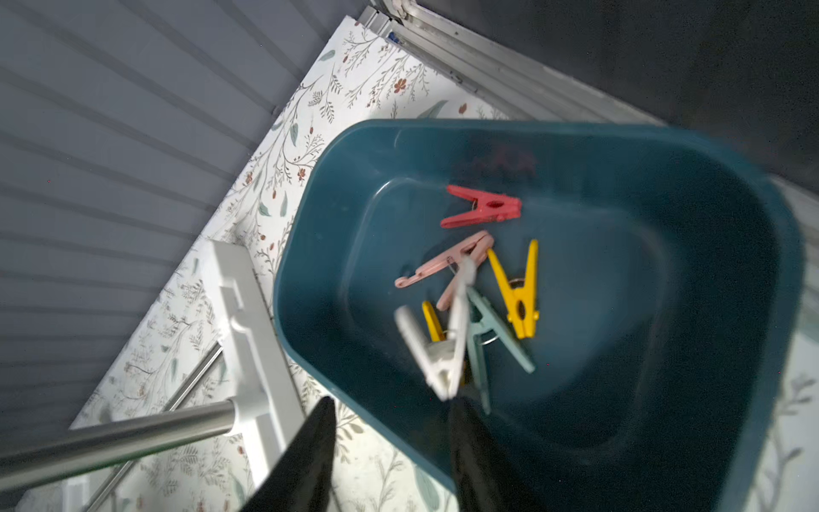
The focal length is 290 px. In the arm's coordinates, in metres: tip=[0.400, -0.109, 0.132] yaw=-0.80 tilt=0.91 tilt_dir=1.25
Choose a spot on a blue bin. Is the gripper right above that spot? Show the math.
Blue bin: at (309, 221)
Spot straight below the gripper: (481, 387)
Gap right in the picture ≈ -0.113 m
Gap up in the picture ≈ 0.111 m
Picture right, in the arm's axes = (cos(yaw), sin(yaw)) = (cos(-0.80), sin(-0.80)) = (0.697, -0.717)
Picture up, in the arm's axes = (-sin(yaw), cos(yaw)) = (0.717, 0.697)
Move = gap right × picture right + gap up × picture up = -0.113 × (0.697, -0.717) + 0.111 × (0.717, 0.697) = (0.001, 0.158) m
New position = tip + move = (0.400, -0.109) + (0.001, 0.158) = (0.401, 0.049) m
Length of the move = √(0.001² + 0.158²) = 0.158 m
Lined up (within 0.02 m)? 0.158 ≥ 0.02, so no
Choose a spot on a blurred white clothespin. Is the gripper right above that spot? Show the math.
Blurred white clothespin: at (442, 350)
Spot straight below the gripper: (481, 387)
Gap right in the picture ≈ -0.013 m
Gap up in the picture ≈ 0.020 m
Picture right, in the arm's axes = (cos(yaw), sin(yaw)) = (cos(-0.80), sin(-0.80)) = (0.697, -0.717)
Picture up, in the arm's axes = (-sin(yaw), cos(yaw)) = (0.717, 0.697)
Move = gap right × picture right + gap up × picture up = -0.013 × (0.697, -0.717) + 0.020 × (0.717, 0.697) = (0.005, 0.023) m
New position = tip + move = (0.400, -0.109) + (0.005, 0.023) = (0.405, -0.086) m
Length of the move = √(0.005² + 0.023²) = 0.024 m
Lined up (within 0.02 m)? 0.024 ≥ 0.02, so no
